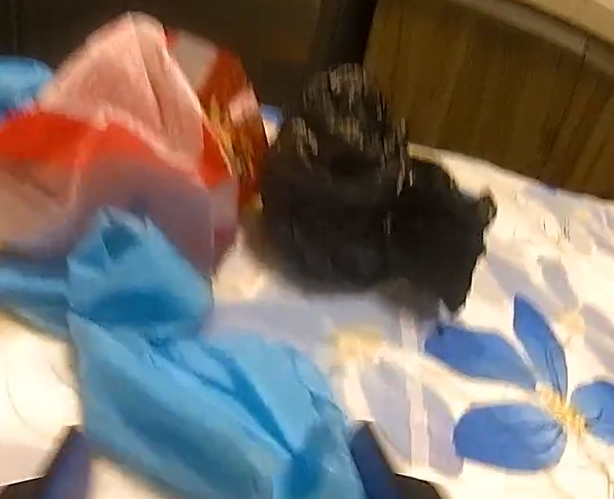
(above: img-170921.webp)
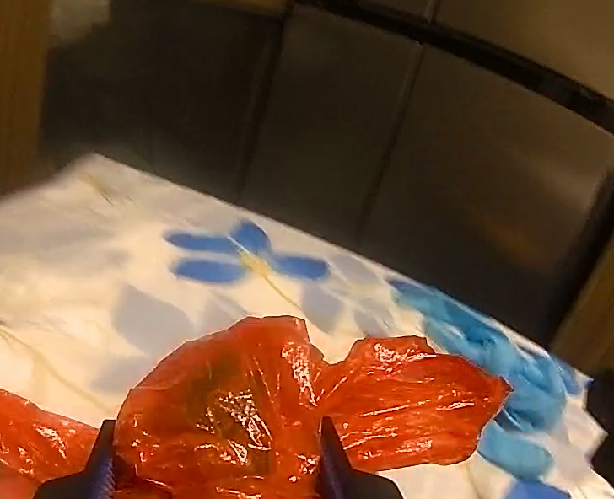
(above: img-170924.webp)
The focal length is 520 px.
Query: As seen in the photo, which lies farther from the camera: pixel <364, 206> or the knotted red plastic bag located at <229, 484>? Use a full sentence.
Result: Of the two, pixel <364, 206> and the knotted red plastic bag located at <229, 484>, the farther is pixel <364, 206>.
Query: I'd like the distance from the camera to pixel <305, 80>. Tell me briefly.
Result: Along the camera's viewing axis, pixel <305, 80> is 102.4 centimeters out.
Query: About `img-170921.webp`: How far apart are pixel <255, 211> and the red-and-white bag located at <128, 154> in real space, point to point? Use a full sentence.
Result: Measured point to point, pixel <255, 211> and the red-and-white bag located at <128, 154> are 8.8 centimeters apart.
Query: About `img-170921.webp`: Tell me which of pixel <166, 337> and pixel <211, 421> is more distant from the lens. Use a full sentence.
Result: When pixel <166, 337> and pixel <211, 421> are compared by camera distance, the farther is pixel <166, 337>.
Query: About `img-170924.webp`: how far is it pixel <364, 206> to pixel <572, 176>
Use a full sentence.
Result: The real-world distance between pixel <364, 206> and pixel <572, 176> is approximately 39.3 centimeters.
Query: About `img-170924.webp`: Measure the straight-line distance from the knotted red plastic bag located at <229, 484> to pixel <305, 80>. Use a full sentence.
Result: In the real scene, the knotted red plastic bag located at <229, 484> and pixel <305, 80> are separated by 101.4 centimeters, point to point.
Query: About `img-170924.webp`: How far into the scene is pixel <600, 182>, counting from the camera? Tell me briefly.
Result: The distance between the lens and pixel <600, 182> is 65.3 centimeters.
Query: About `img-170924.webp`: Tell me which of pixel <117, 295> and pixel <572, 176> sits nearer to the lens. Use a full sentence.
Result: The nearer to the camera, of pixel <117, 295> and pixel <572, 176>, is pixel <117, 295>.
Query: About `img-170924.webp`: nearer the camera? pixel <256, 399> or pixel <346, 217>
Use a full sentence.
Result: From the camera's viewpoint, the closer of pixel <256, 399> and pixel <346, 217> is pixel <256, 399>.
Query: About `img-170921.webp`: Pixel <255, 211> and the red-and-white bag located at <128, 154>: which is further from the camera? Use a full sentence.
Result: Of the pair pixel <255, 211> and the red-and-white bag located at <128, 154>, the one farther out is pixel <255, 211>.
